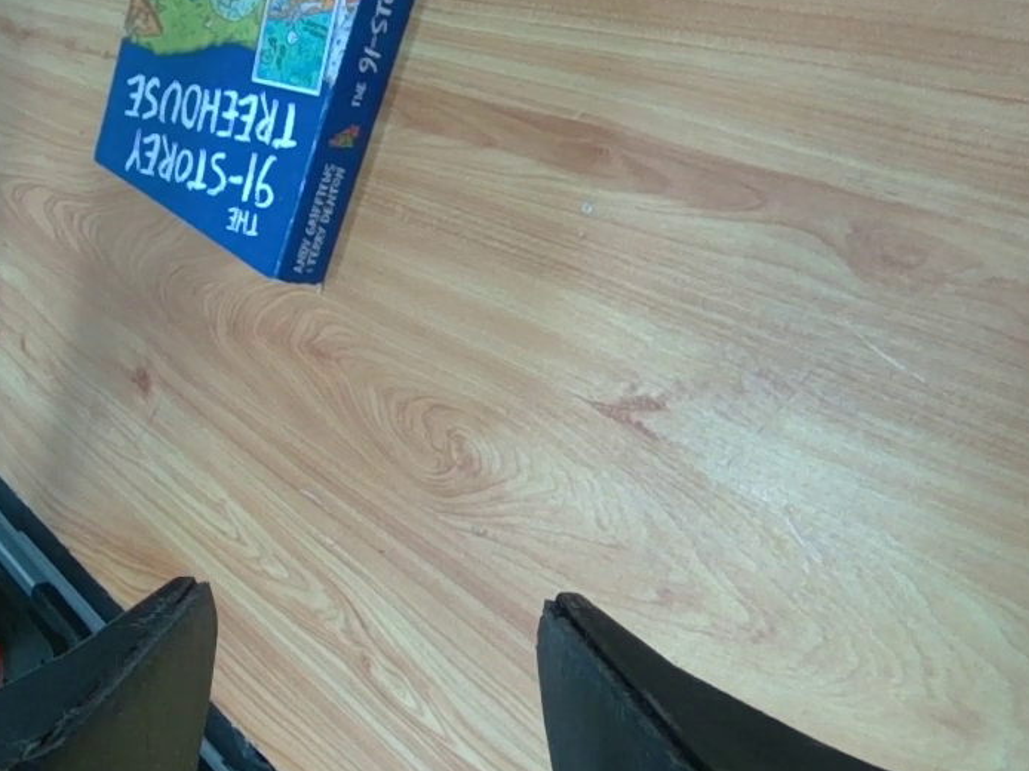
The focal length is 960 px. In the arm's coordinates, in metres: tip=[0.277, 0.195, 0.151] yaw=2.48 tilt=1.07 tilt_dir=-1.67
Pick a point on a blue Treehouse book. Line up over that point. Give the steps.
Blue Treehouse book: pixel (257, 54)
Spot straight below the gripper: (752, 543)
Gap right in the picture ≈ -0.167 m
Gap up in the picture ≈ 0.166 m
Picture right, in the arm's axes = (cos(yaw), sin(yaw)) = (cos(2.48), sin(2.48)) = (-0.789, 0.614)
Picture up, in the arm's axes = (-sin(yaw), cos(yaw)) = (-0.614, -0.789)
Move = gap right × picture right + gap up × picture up = -0.167 × (-0.789, 0.614) + 0.166 × (-0.614, -0.789) = (0.030, -0.234) m
New position = tip + move = (0.277, 0.195) + (0.030, -0.234) = (0.307, -0.039) m
Length of the move = √(0.030² + (-0.234)²) = 0.236 m
Lined up before the move (within 0.02 m)? 0.236 ≥ 0.02, so no
